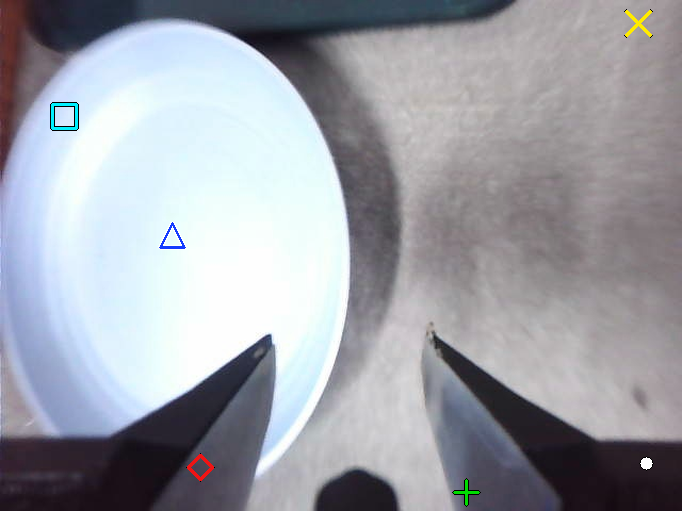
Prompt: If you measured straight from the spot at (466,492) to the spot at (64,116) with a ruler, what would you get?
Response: They're about 9.2 inches apart.

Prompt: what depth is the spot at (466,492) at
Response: 3.9 inches from the camera.

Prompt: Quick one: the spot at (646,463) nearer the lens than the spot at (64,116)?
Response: Yes.

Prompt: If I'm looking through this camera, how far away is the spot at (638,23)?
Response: Roughly 6.0 inches from the viewpoint.

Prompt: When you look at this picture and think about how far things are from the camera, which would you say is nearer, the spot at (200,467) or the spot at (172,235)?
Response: Going with the spot at (200,467).

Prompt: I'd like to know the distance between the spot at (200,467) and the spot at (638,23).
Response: I get 6.9 inches.

